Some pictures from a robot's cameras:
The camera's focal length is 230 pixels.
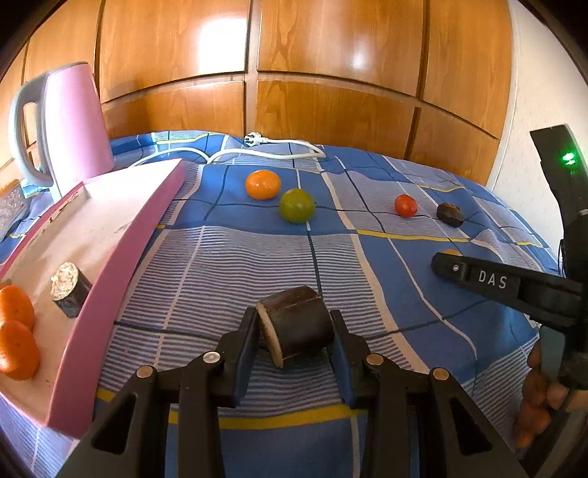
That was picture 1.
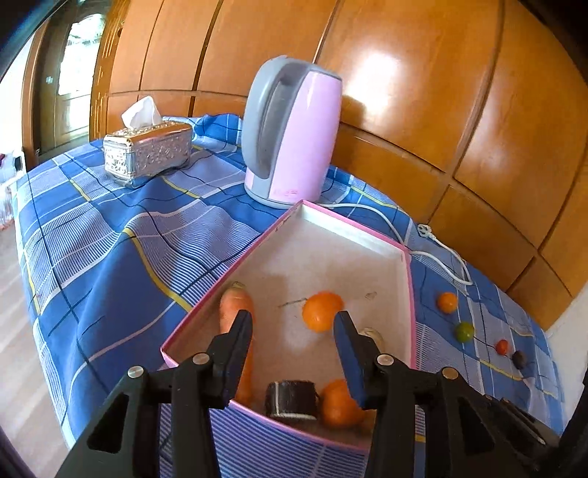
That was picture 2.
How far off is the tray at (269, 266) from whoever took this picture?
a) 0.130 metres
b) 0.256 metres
b
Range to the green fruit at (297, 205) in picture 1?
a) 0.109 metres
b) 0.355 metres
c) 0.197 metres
c
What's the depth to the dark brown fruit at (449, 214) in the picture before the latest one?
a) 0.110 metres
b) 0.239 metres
b
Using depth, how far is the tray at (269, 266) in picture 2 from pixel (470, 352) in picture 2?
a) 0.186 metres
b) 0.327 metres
b
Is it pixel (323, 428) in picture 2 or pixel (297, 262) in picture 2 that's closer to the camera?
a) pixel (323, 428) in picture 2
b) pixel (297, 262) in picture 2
a
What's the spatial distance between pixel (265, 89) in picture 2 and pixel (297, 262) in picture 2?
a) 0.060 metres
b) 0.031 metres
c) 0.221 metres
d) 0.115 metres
c
